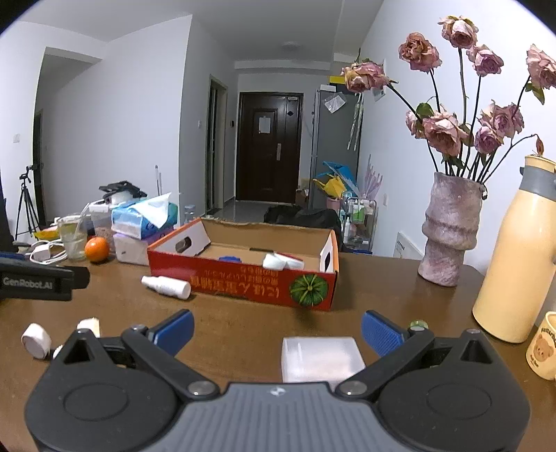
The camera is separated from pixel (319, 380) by 0.231 metres.
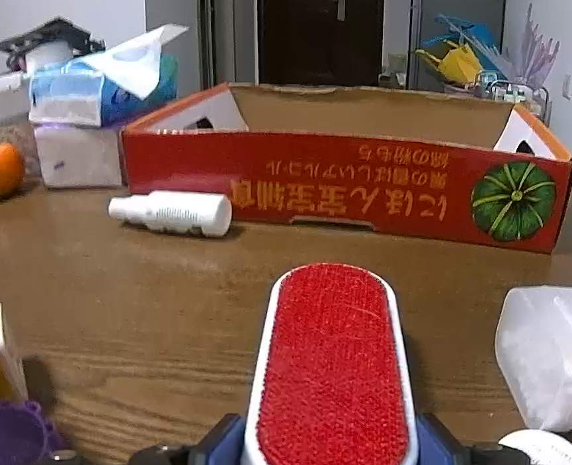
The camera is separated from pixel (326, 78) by 4.605 metres.
